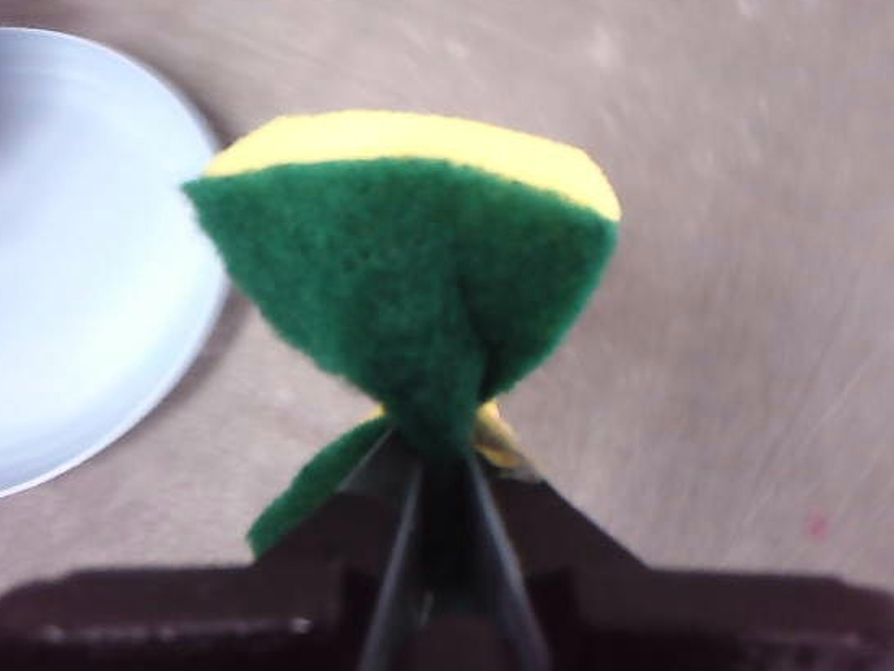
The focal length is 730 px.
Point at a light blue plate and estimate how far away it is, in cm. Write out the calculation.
Pixel: (70, 278)
Endpoints: (67, 36), (69, 466)
Size in the image = √((69 - 67)² + (466 - 36)²) = 430 px
Physical size ≈ 18.2 cm
Depth = focal length · physical size / size in the image = 730 · 18.2 / 430 = 30.9 cm
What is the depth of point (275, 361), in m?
0.306
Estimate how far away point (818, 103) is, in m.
0.372
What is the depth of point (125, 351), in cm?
29.5
